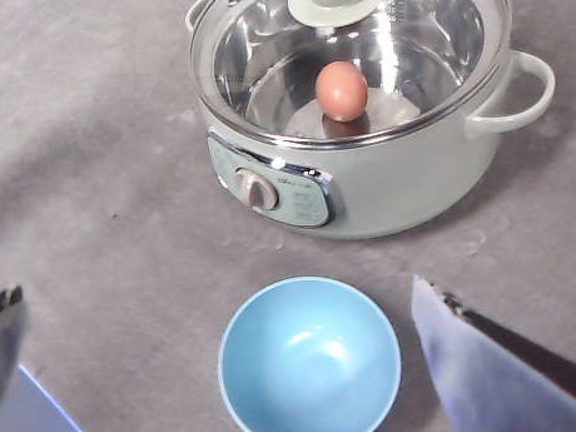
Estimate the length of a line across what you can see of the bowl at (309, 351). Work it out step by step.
Physical span ~ 11.9 cm
Edges: (218, 366), (400, 366)
Apparent span = 400 - 218 = 182 px
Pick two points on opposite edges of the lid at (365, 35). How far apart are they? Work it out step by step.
Physical span ~ 23.3 cm
Edges: (193, 73), (509, 5)
Apparent span = sqrt((509 - 193)**2 + (73 - 5)**2) = 323 px
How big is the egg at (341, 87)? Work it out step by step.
Physical span ~ 5.0 cm
Edges: (341, 61), (341, 120)
Apparent span = 120 - 61 = 59 px
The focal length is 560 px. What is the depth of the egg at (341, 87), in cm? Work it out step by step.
Depth = focal length * physical span / apparent span = 560 * 5.0 / 59 = 47.5 cm
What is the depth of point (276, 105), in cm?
53.3
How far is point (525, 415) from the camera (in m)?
0.095
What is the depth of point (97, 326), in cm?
49.3
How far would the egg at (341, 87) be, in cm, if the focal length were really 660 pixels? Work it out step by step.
Depth = focal length * physical span / apparent span = 660 * 5.0 / 59 = 55.9 cm
